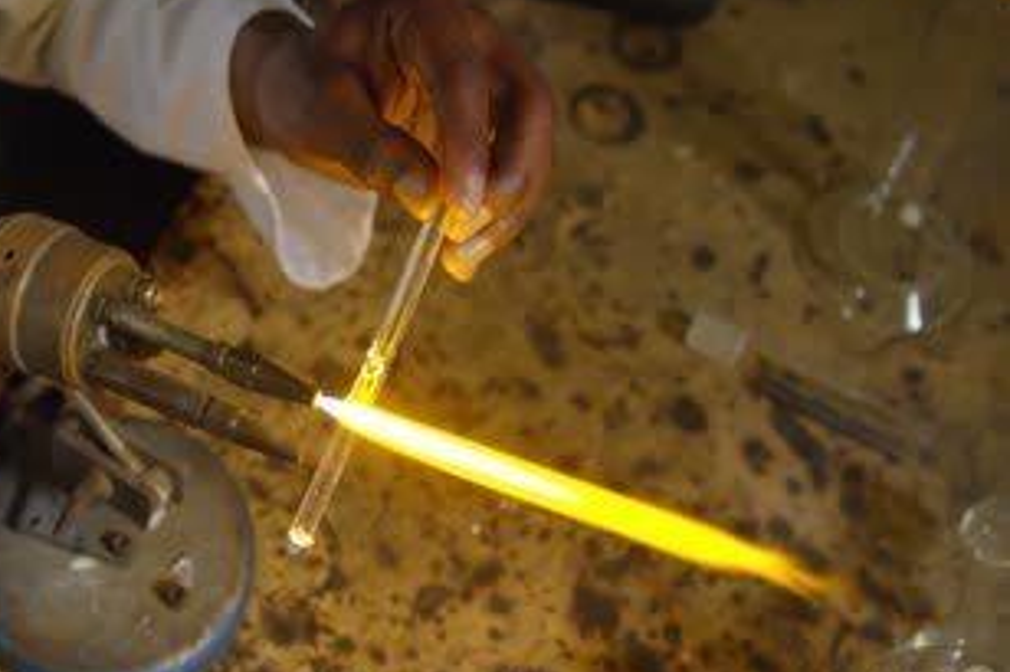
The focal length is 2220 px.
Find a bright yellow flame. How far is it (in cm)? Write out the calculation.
Pixel: (572, 499)
Edges: (316, 401), (834, 585)
Span in pixels = √((834 − 316)² + (585 − 401)²) = 550 px
Real span ≈ 22.6 cm
Depth = focal length × real span ÷ span in pixels = 2220 × 22.6 ÷ 550 = 91.2 cm
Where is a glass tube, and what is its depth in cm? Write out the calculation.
Pixel: (368, 381)
Edges: (293, 549), (441, 214)
Span in pixels = √((441 − 293)² + (549 − 214)²) = 366 px
Real span ≈ 15.4 cm
Depth = focal length × real span ÷ span in pixels = 2220 × 15.4 ÷ 366 = 93.4 cm
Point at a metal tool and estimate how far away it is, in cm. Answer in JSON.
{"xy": [86, 476], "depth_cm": 95.5}
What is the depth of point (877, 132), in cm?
117.9
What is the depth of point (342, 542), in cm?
98.8
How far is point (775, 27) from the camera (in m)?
1.223
